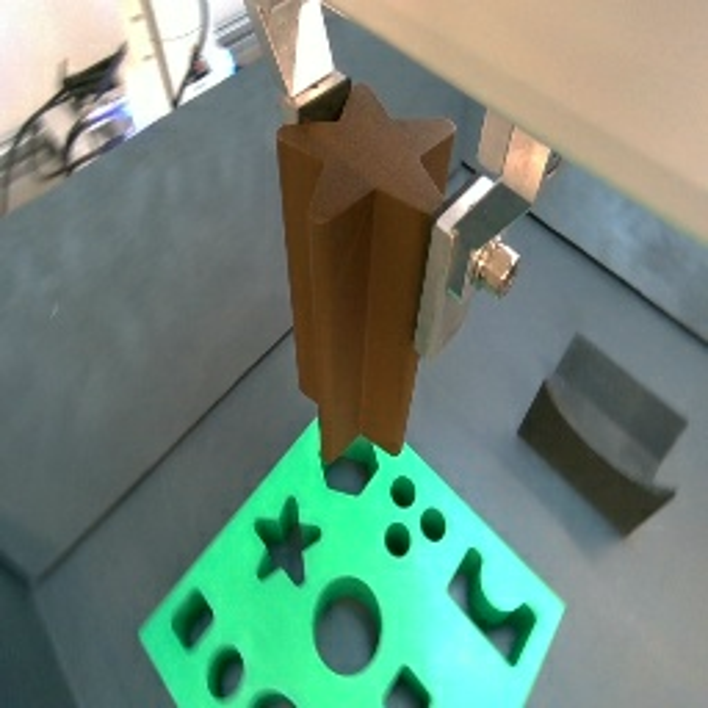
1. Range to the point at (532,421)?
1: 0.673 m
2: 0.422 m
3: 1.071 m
2
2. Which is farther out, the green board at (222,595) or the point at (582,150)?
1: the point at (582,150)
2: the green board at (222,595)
2
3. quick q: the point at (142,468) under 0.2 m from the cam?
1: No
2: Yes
1
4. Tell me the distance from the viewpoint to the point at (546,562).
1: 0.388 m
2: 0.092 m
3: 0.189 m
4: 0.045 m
1
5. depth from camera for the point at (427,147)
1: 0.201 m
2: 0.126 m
2
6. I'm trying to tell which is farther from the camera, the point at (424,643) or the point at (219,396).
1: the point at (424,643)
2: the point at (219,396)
2
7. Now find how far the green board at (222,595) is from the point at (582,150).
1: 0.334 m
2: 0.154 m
1
